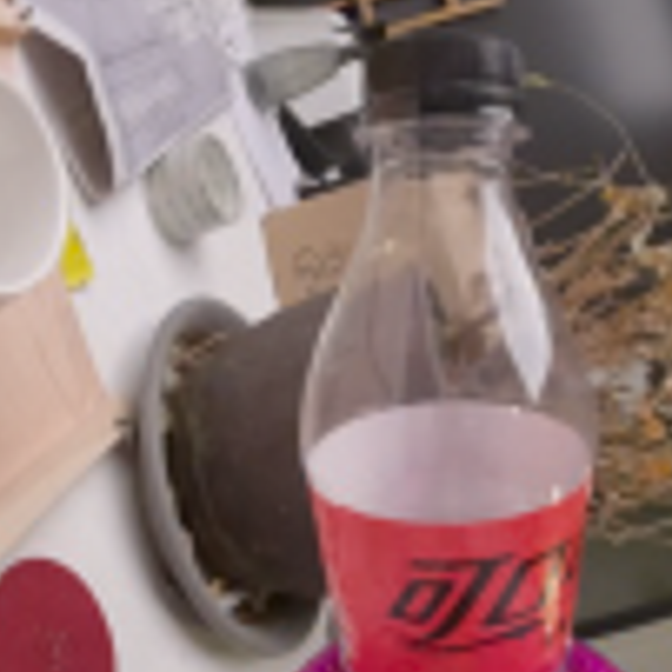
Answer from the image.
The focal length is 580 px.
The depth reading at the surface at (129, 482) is 34 centimetres.
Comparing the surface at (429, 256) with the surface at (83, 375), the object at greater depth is the surface at (83, 375).
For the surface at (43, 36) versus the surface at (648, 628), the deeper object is the surface at (648, 628).
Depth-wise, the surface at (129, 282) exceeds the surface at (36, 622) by 18 centimetres.
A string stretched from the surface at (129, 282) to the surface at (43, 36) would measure 21 centimetres.
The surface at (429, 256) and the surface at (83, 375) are 29 centimetres apart.
